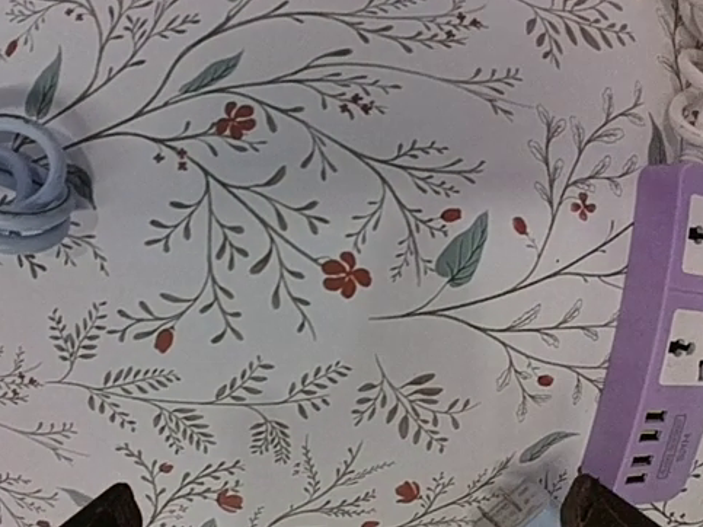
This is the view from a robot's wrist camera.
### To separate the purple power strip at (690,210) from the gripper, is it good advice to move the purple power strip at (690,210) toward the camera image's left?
No.

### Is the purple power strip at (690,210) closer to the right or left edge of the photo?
Right.

